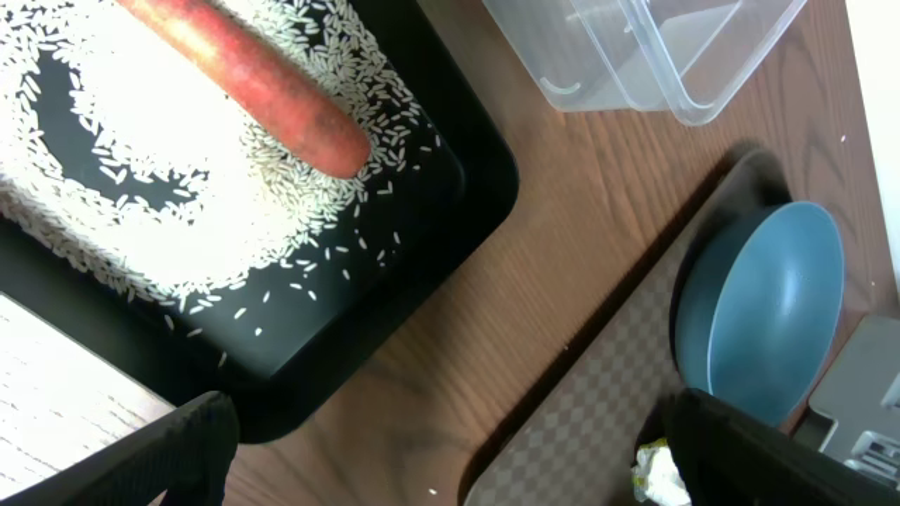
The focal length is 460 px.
The carrot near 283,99: lateral and vertical shift needed to align the TCP? No need to be exact. Reply in plain English.
0.07 m left and 0.05 m up to line up with the carrot.
how far do I still have to push forward to be even with the black tray near 283,371
No need to be exact. Reply in plain English.
0.11 m or so.
Tell me the distance from the camera to the pale blue bowl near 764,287. No need to be exact. Reply in plain English.
Approximately 0.42 m.
